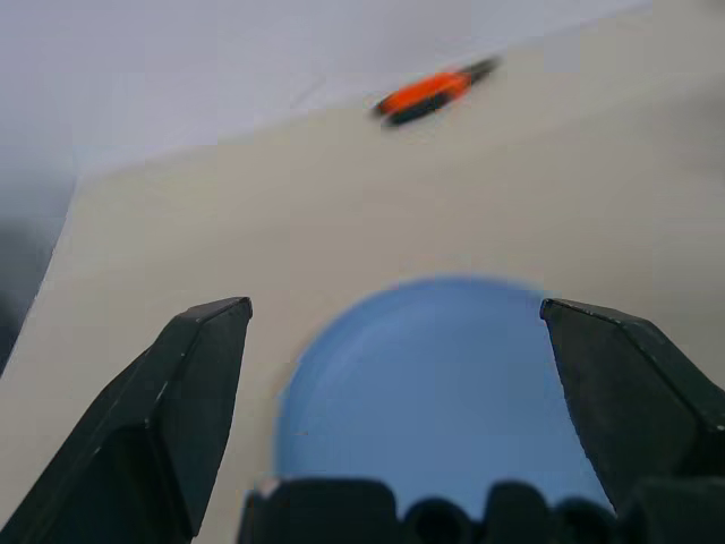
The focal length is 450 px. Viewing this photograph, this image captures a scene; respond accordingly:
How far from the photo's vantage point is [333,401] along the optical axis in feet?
0.880

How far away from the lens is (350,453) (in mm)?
246

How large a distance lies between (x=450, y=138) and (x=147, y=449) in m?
0.431

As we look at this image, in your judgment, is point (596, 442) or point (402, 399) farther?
point (402, 399)

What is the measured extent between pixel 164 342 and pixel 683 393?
7.9 centimetres

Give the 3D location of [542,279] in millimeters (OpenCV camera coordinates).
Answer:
(122, 2, 299)

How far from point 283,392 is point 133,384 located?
23.2 centimetres

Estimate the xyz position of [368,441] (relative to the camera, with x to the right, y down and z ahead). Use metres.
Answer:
(0.005, 0.092, 0.249)

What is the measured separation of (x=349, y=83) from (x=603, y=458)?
519mm

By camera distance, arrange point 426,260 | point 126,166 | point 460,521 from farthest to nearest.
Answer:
point 126,166, point 426,260, point 460,521

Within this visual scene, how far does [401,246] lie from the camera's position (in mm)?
354

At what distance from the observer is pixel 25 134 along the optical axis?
473mm

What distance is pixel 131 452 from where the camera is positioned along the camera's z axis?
0.060 metres

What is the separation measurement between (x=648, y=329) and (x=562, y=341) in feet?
0.067

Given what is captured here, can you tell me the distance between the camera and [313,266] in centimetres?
36.2

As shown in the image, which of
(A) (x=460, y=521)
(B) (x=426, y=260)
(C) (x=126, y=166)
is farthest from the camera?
(C) (x=126, y=166)

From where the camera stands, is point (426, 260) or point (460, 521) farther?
point (426, 260)

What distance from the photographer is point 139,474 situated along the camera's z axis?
0.201 ft

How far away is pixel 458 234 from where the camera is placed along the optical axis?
348 millimetres

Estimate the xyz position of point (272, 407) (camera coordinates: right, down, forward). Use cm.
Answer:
(-5.5, 8.3, 28.2)

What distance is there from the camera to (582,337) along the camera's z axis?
87mm

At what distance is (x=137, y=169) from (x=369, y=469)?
18.04 inches

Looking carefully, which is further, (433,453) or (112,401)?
(433,453)
